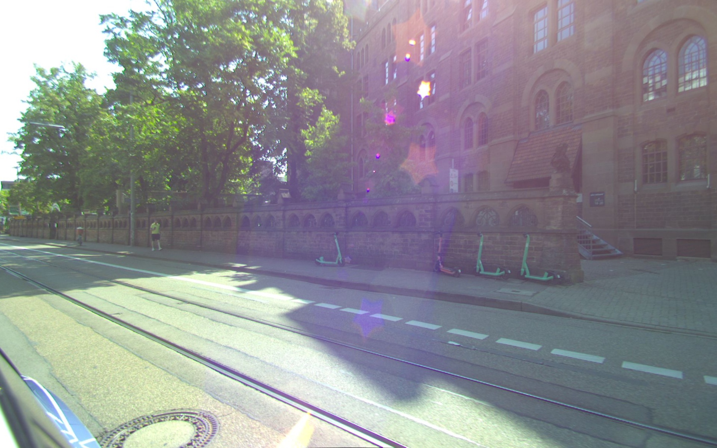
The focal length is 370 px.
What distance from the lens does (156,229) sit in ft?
71.9

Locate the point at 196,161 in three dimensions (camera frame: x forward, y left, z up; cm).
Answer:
(2105, 882, 339)

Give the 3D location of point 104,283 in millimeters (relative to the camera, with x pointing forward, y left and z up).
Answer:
(10046, 6700, -1595)

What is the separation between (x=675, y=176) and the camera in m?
13.8

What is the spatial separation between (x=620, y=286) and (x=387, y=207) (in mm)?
6514

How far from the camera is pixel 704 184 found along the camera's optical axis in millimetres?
13048

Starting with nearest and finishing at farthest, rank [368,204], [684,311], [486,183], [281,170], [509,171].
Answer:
[684,311], [368,204], [509,171], [486,183], [281,170]

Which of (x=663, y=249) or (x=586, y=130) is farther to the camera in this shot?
(x=586, y=130)

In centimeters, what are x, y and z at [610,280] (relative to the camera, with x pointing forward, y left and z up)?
(892, -615, -135)

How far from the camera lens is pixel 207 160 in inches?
852

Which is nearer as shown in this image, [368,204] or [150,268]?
[368,204]

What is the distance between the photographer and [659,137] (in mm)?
14269

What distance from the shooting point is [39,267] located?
14323mm

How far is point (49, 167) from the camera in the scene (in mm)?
41681

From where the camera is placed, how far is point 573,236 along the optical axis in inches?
342

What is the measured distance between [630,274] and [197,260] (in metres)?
15.9

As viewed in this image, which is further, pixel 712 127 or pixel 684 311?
pixel 712 127

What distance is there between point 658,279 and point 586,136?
903 centimetres

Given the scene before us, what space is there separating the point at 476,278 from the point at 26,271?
15043 mm

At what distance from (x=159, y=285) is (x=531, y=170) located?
1666 centimetres

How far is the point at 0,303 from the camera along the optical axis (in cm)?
747

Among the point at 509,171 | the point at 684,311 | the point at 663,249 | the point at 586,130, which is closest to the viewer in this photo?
the point at 684,311

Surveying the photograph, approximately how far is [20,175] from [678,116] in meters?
70.5
